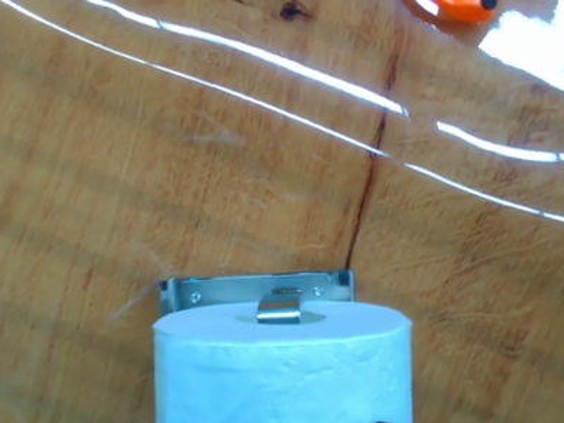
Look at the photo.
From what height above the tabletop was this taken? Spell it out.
thirty-four centimetres
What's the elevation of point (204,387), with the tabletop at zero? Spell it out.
eleven centimetres
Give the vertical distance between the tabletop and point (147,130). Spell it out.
zero centimetres
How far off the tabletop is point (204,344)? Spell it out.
eleven centimetres
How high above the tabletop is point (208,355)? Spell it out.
eleven centimetres
